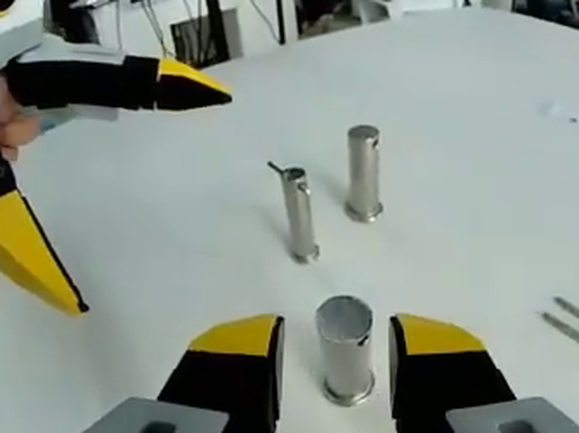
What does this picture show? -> Three silver metal pins stand upright on a white table, with yellow-and-black gripper jaws around the nearest one and another similar gripper at the upper left.
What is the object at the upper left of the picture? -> Another yellow-and-black gripper
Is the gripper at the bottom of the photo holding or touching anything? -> No, its jaws are open on either side of a metal pin, with visible gaps.
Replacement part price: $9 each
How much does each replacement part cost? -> $9
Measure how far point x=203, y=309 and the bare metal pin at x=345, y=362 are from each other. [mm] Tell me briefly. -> About 107 millimetres, straight-line.
